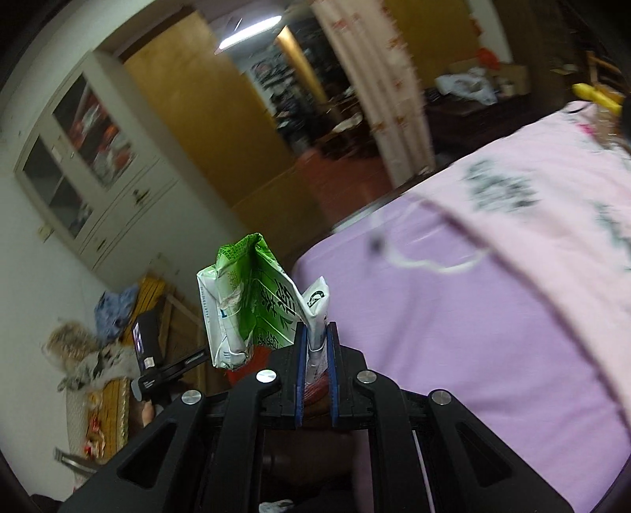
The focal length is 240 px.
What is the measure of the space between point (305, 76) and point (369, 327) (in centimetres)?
384.2

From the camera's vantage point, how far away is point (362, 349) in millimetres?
187

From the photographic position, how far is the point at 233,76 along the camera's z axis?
3.293ft

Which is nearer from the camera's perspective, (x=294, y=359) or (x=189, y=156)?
(x=294, y=359)

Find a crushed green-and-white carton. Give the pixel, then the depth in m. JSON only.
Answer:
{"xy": [252, 304], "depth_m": 0.141}

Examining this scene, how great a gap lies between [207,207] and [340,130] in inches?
90.14

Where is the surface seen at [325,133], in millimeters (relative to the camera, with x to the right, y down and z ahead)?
(115, -1929, 3101)

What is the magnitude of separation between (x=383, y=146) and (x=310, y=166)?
1.62 meters

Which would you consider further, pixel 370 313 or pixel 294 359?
pixel 370 313

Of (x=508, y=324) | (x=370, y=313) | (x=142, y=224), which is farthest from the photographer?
(x=142, y=224)

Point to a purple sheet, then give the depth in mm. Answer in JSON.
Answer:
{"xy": [473, 315], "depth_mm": 163}

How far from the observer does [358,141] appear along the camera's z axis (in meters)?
2.73

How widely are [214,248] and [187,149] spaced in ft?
2.10

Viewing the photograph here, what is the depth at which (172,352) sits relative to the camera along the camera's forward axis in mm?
948

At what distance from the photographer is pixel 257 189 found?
148.5cm

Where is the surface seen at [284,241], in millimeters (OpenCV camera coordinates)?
(-241, -197, 1759)

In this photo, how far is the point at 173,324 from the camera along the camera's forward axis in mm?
1064

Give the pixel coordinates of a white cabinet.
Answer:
[87,165]

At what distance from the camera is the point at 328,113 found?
2913 millimetres

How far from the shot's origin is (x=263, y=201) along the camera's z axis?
1.55 metres
